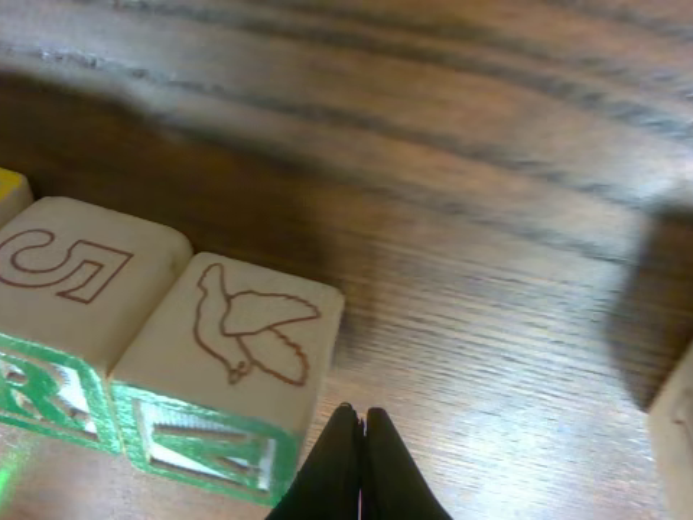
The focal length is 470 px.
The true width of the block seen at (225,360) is 2.9 centimetres.
